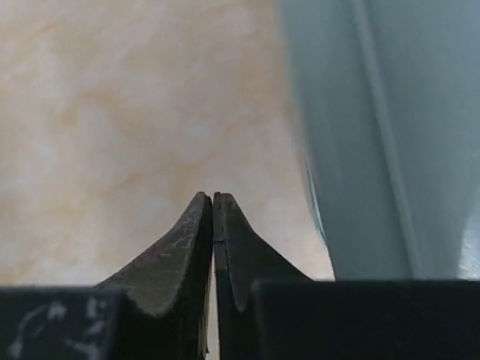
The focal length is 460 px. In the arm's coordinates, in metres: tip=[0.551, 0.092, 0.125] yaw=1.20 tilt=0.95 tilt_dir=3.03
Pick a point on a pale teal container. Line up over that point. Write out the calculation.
Pale teal container: at (461, 88)
Going straight down, the gripper lands at: (279, 184)
Error right in the image ≈ 0.086 m
Error up in the image ≈ 0.046 m
Image right, in the arm's axes = (cos(yaw), sin(yaw)) = (cos(1.20), sin(1.20)) = (0.362, 0.932)
Image up, in the arm's axes = (-sin(yaw), cos(yaw)) = (-0.932, 0.362)
Move = error right × image right + error up × image up = 0.086 × (0.362, 0.932) + 0.046 × (-0.932, 0.362) = (-0.012, 0.097) m
New position = tip + move = (0.551, 0.092) + (-0.012, 0.097) = (0.539, 0.189) m
Distance to move = √((-0.012)² + 0.097²) = 0.098 m
Lined up before the move (within 0.02 m)? 0.098 ≥ 0.02, so no
